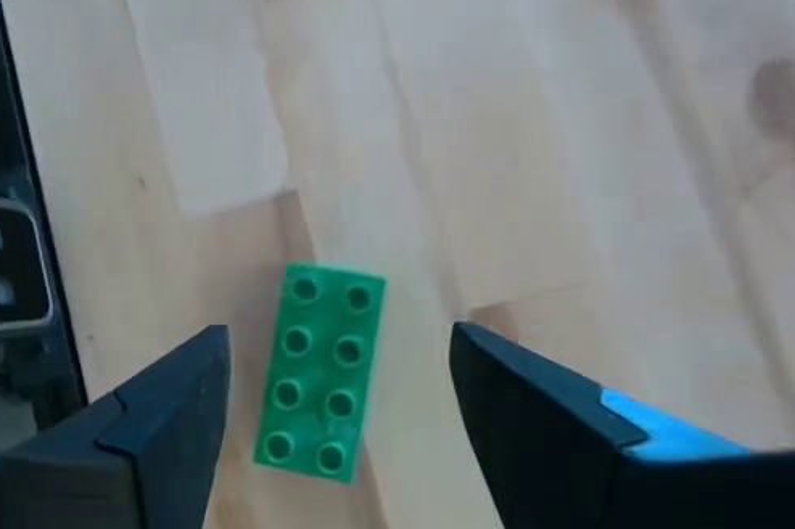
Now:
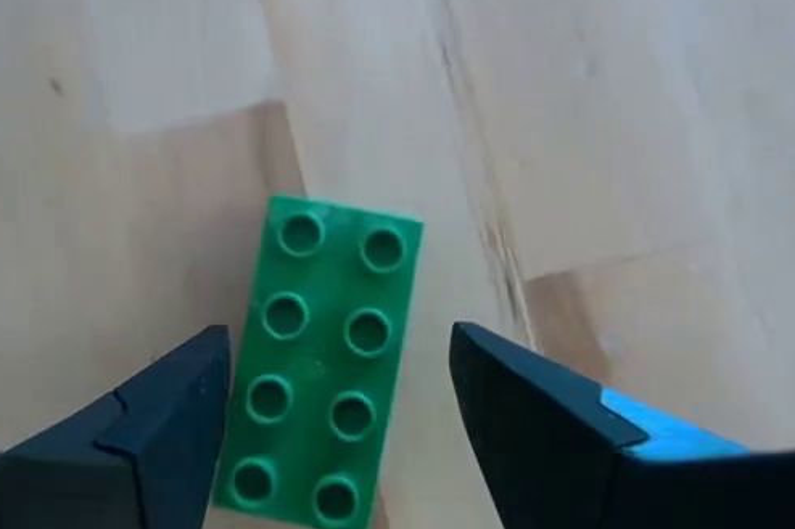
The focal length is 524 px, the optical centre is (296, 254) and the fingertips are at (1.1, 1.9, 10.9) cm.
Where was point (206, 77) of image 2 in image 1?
[243, 174]
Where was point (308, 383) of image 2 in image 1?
[311, 384]
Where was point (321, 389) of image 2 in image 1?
[319, 388]
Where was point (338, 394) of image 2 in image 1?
[331, 391]
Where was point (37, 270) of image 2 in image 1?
[135, 310]
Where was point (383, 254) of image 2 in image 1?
[358, 301]
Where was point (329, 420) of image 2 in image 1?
[326, 407]
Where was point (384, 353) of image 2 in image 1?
[359, 365]
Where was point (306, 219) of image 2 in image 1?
[308, 281]
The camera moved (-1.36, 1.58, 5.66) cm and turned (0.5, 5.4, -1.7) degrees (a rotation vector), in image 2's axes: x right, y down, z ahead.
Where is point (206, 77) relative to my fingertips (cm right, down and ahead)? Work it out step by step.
In image 1: (243, 174)
Lens distortion: small
Corrected for the turn = (243, 174) rotated by (-0.5, -5.4, 1.7) degrees = (195, 175)
Shift in y = 175 - 77 = 98 px
Pixels from centre = 175 - 254 = -79 px
Depth = (focal length * move down - pixels from centre * move ahead) / shift = (524 * 1.58 - (-79) * 5.66) / 98 = (827.92 - (-447.14)) / 98 = 1275.06 / 98 = 13.0 cm
Right of the camera = (x - centre x) * depth / focal length = (206 - 296) * 13.0 / 524 = -2.2 cm
Down from the camera = (y - centre y) * depth / focal length = (77 - 254) * 13.0 / 524 = -4.4 cm
From the fingertips = (right, down, depth) - fingertips = (-2.2, -4.4, 13.0) - (1.1, 1.9, 10.9) = (-3.3, -6.3, 2.1) cm
Between the fingers? no
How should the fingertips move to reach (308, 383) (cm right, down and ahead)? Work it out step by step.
In image 1: (311, 384)
Lens distortion: small
Corrected for the turn = (311, 384) rotated by (-0.5, -5.4, 1.7) degrees = (258, 389)
Shift in x = 258 - 308 = -50 px
Pixels from centre = 258 - 296 = -38 px
Depth = (focal length * move right - pixels from centre * move ahead) / shift = (524 * (-1.36) - (-38) * 5.66) / (-50) = (-712.64 - (-215.08)) / (-50) = -497.56 / (-50) = 10.0 cm
Right of the camera = (x - centre x) * depth / focal length = (308 - 296) * 10.0 / 524 = 0.2 cm
Down from the camera = (y - centre y) * depth / focal length = (383 - 254) * 10.0 / 524 = 2.5 cm
From the fingertips = (right, down, depth) - fingertips = (0.2, 2.5, 10.0) - (1.1, 1.9, 10.9) = (-0.9, 0.6, -0.9) cm
Between the fingers? yes
